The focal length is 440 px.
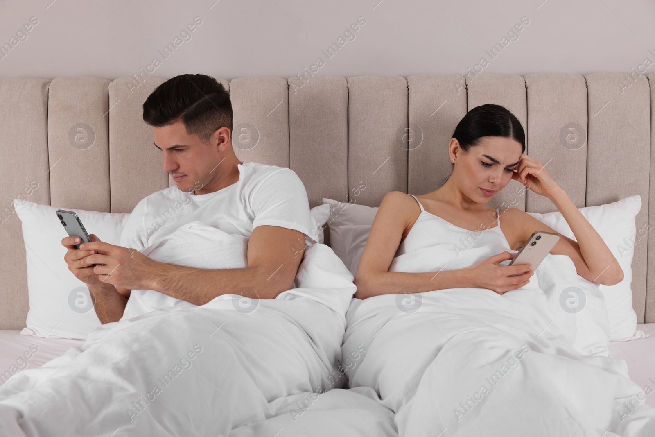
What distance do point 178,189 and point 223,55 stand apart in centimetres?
66

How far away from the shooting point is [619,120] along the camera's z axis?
161 centimetres

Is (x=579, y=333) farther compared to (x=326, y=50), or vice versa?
(x=326, y=50)

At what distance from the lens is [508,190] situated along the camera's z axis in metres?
1.65

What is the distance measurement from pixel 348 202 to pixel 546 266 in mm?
680

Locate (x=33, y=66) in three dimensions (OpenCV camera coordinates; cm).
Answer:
(-113, -59, 171)

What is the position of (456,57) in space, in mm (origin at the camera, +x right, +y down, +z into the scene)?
(506, -632, 1740)

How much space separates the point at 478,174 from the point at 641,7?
1.07 meters

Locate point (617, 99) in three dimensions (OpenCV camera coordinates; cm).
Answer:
(106, -43, 162)

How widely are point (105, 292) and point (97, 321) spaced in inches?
10.0

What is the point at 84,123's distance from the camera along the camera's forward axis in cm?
158

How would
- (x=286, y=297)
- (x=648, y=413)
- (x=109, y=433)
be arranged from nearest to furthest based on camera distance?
(x=109, y=433)
(x=648, y=413)
(x=286, y=297)

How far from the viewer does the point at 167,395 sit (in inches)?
28.8

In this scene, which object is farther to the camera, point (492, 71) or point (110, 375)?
point (492, 71)

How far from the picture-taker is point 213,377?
0.79 metres

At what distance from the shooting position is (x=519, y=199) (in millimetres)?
1646

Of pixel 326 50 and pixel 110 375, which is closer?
pixel 110 375

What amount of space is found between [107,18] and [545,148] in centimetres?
173

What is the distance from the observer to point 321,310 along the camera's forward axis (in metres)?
1.10

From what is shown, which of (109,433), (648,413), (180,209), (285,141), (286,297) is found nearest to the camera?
(109,433)

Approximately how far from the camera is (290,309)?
3.42ft

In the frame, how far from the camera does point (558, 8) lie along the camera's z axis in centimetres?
173

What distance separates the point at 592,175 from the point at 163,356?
158 centimetres
